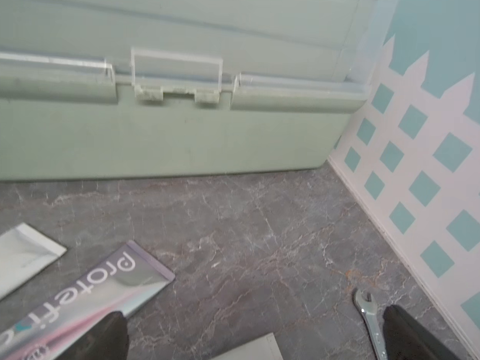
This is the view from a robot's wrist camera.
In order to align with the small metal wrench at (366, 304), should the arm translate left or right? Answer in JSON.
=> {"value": "right"}
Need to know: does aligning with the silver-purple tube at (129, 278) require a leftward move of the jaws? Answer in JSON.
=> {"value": true}
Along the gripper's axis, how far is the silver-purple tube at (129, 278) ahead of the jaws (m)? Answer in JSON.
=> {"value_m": 0.084}
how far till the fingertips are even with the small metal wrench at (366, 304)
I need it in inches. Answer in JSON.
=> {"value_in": 4.1}
